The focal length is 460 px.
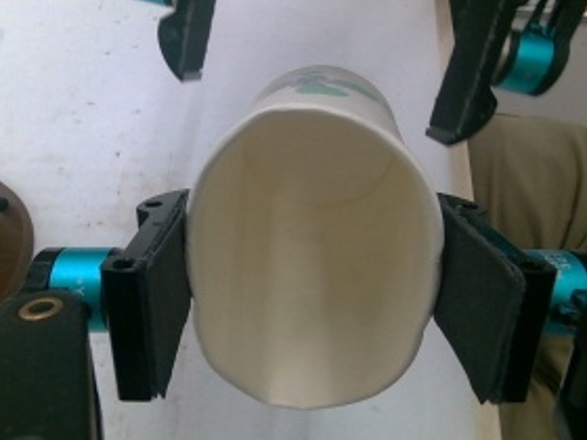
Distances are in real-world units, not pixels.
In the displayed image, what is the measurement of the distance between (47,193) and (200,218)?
208 mm

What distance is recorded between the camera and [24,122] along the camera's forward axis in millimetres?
281

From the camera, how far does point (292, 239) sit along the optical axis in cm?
11.7

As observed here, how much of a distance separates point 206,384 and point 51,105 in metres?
0.204

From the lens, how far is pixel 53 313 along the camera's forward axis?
0.067m

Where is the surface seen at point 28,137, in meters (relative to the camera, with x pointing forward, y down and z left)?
(0.277, -0.052, 0.167)

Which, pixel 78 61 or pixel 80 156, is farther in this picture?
pixel 78 61

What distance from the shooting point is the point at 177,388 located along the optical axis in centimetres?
21.9

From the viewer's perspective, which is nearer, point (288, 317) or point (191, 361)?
point (288, 317)

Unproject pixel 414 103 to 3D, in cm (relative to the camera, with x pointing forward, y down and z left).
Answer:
(28.8, -7.2, -7.5)

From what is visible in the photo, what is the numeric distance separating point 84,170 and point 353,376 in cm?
22.4

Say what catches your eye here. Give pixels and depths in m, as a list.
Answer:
- paper cup (309, 273): 0.117 m

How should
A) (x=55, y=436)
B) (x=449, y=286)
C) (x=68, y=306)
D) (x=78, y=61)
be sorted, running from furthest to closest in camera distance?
(x=78, y=61) → (x=449, y=286) → (x=68, y=306) → (x=55, y=436)

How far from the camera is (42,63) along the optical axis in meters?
0.300

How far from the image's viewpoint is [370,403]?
0.717ft

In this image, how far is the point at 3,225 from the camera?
0.242m

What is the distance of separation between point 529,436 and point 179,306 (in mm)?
289

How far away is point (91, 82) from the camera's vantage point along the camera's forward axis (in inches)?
11.55
